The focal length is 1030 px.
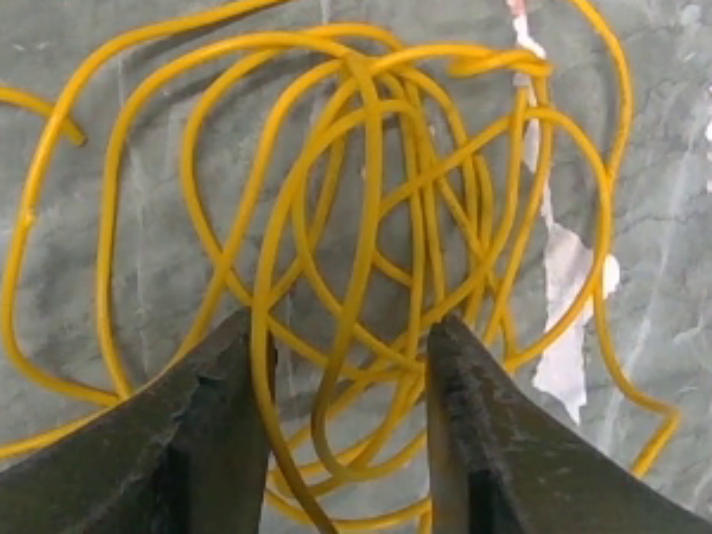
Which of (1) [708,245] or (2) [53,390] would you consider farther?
(1) [708,245]

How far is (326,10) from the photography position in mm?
160

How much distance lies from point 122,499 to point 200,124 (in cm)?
8.8

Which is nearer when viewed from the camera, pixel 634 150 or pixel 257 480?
pixel 257 480

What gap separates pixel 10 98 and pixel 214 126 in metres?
0.031

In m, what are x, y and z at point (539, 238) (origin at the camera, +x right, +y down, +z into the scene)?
(0.033, -0.005, 0.184)

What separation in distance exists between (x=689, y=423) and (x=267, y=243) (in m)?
0.098

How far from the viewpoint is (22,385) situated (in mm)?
163

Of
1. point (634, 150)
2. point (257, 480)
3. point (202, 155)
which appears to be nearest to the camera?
point (257, 480)

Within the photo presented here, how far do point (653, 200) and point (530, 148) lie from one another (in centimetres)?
2.9

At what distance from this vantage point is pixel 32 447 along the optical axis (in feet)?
0.544

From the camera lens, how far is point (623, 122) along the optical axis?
0.181 meters

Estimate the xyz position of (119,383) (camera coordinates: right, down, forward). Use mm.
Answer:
(-38, 18, 167)

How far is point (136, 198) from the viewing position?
16.0 centimetres

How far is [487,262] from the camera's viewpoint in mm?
177

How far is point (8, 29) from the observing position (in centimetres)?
14.7

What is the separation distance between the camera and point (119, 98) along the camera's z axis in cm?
15.4

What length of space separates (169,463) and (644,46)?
0.124 metres

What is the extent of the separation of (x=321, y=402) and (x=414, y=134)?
48 millimetres

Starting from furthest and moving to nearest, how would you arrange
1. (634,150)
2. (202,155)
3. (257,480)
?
(634,150) > (202,155) > (257,480)

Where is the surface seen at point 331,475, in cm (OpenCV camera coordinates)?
(-0.4, 3.6, 18.3)

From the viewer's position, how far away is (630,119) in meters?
0.182

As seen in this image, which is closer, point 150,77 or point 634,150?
point 150,77
